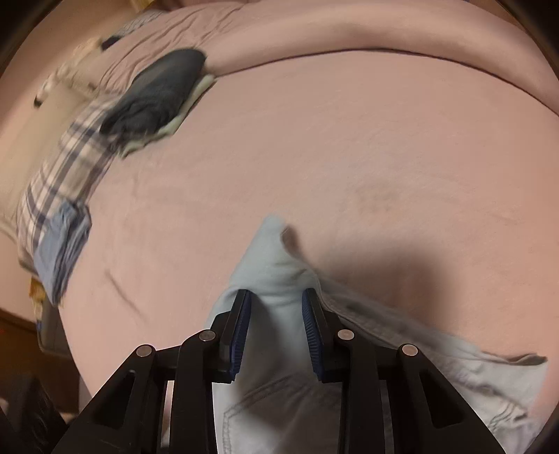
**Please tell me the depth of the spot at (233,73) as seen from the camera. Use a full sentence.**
The range from the camera to the spot at (233,73) is 0.317 m.

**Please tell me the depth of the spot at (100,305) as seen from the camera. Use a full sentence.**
The range from the camera to the spot at (100,305) is 0.188 m.

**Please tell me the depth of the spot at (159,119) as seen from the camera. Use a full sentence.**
The range from the camera to the spot at (159,119) is 0.265 m.

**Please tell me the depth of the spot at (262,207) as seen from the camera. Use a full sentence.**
The range from the camera to the spot at (262,207) is 0.153 m.

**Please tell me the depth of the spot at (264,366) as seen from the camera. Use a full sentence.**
The range from the camera to the spot at (264,366) is 0.100 m.

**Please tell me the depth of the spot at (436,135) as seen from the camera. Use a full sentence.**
The range from the camera to the spot at (436,135) is 0.124 m.

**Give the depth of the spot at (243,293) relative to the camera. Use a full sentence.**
From the lens, the spot at (243,293) is about 0.103 m away.

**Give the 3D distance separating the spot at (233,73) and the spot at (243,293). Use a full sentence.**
The segment joining the spot at (233,73) and the spot at (243,293) has a length of 0.396 m.

